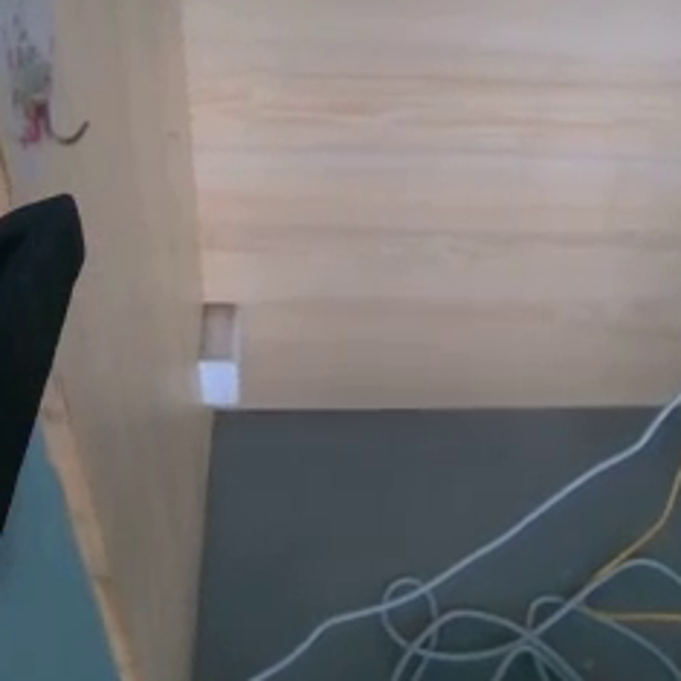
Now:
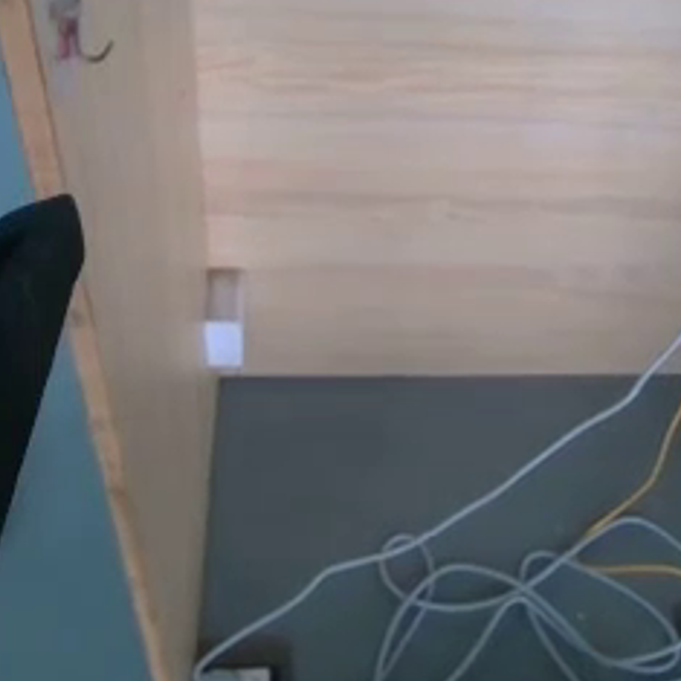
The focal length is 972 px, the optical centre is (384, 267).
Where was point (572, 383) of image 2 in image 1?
[580, 417]
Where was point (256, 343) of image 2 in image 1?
[252, 379]
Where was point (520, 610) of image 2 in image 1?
[526, 658]
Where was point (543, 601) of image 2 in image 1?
[550, 649]
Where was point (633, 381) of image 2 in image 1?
[647, 419]
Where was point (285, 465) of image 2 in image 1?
[283, 506]
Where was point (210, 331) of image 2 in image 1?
[203, 368]
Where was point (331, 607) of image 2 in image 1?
[331, 657]
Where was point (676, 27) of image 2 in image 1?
out of view
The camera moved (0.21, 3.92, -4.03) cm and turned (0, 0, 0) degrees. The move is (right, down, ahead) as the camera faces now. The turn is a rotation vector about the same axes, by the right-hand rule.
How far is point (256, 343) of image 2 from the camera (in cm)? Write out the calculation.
Match in image 1: (252, 379)
Lens distortion: small
Corrected for the turn = (252, 379) rotated by (0, 0, 0) degrees = (252, 379)
Disparity in y = 379 − 343 = 36 px
Pixels from centre = 379 − 267 = 112 px
Depth = (focal length × move down − pixels from centre × move ahead) ÷ disparity = (972 × 3.92 − 112 × (-4.03)) ÷ 36 = (3810.24 − (-451.36)) ÷ 36 = 4261.6 ÷ 36 = 118.4 cm
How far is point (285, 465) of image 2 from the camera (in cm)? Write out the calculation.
Match in image 1: (283, 506)
Lens distortion: small
Corrected for the turn = (283, 506) rotated by (0, 0, 0) degrees = (283, 506)
Disparity in y = 506 − 465 = 41 px
Pixels from centre = 506 − 267 = 239 px
Depth = (focal length × move down − pixels from centre × move ahead) ÷ disparity = (972 × 3.92 − 239 × (-4.03)) ÷ 41 = (3810.24 − (-963.17)) ÷ 41 = 4773.41 ÷ 41 = 116.4 cm
